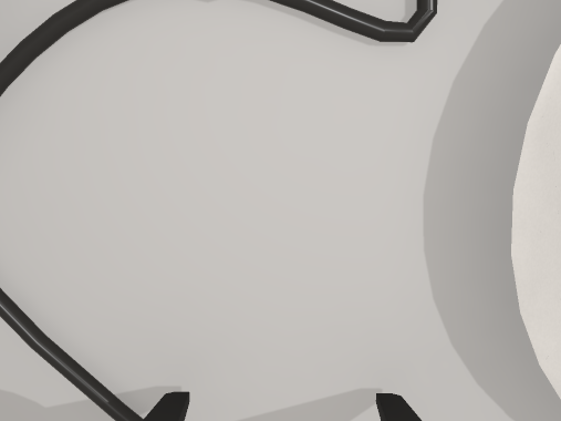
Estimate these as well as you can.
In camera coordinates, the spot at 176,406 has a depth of 0.15 m.
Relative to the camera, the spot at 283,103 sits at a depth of 0.14 m.
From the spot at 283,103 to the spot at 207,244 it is 0.05 m.
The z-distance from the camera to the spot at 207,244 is 0.15 m.
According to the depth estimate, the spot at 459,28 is 0.13 m from the camera.
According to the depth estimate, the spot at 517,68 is 0.14 m from the camera.
